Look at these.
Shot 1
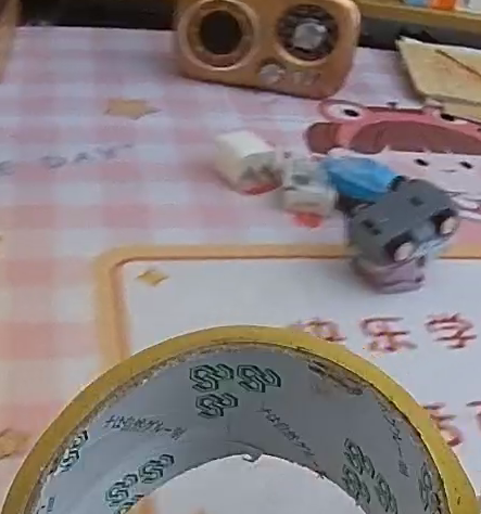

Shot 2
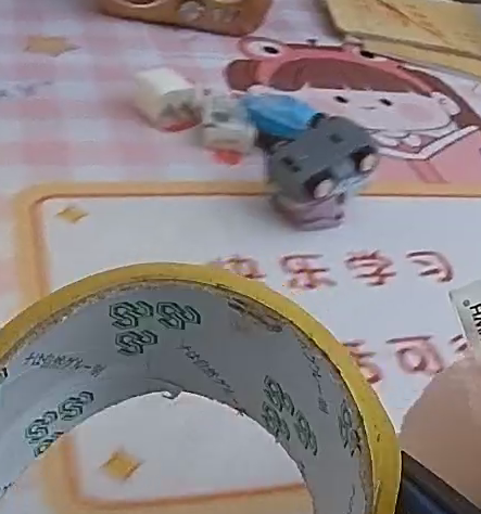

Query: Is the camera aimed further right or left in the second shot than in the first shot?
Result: Right.
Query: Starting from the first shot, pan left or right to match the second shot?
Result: Right.
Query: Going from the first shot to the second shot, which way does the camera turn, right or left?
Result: Right.
